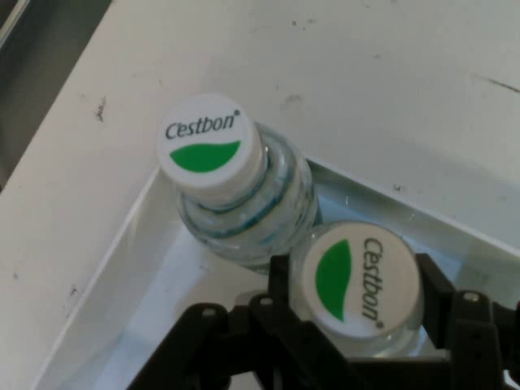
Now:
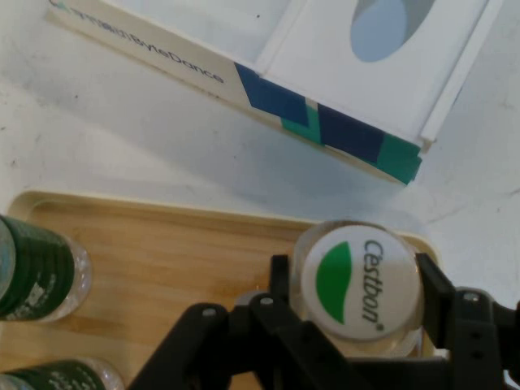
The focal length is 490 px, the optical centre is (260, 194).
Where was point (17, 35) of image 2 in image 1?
out of view
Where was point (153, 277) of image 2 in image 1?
out of view
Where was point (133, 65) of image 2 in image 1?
out of view
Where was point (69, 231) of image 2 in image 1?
out of view
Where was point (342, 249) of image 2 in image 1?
moved
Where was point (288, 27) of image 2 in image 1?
out of view
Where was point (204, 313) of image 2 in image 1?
on the gripper
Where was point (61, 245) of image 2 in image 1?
out of view
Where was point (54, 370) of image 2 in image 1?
out of view
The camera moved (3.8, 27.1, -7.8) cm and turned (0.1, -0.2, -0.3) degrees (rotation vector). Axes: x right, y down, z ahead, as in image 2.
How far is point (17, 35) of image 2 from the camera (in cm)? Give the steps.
In image 1: out of view, so can't triangulate
Estimated depth ≈ 40.8 cm
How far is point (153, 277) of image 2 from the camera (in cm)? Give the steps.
In image 1: out of view, so can't triangulate
Estimated depth ≈ 34.1 cm
